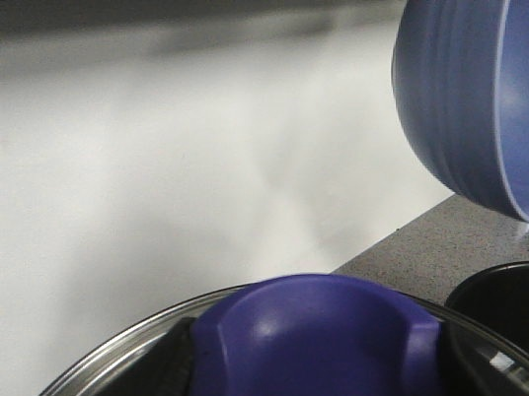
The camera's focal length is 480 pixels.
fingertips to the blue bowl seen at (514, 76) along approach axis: 21.3 cm.
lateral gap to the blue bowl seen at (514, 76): 12.5 cm right.
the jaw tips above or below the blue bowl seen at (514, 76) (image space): Below.
